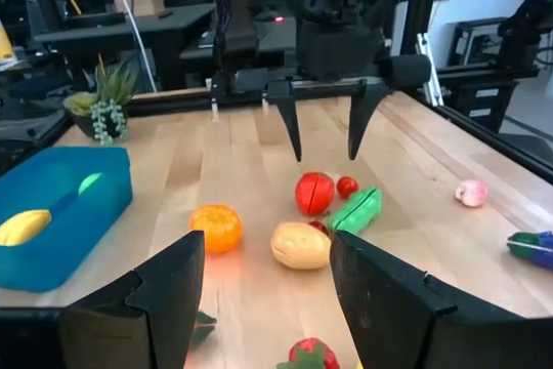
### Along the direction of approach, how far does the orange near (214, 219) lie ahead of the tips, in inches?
7.7in

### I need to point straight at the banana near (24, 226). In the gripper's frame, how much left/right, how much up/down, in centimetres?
left 23.4cm / down 9.8cm

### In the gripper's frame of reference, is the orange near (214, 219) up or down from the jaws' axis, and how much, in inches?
down 3.3in

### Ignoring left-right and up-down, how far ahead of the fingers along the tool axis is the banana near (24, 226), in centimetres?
20.9cm

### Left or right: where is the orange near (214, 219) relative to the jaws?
left

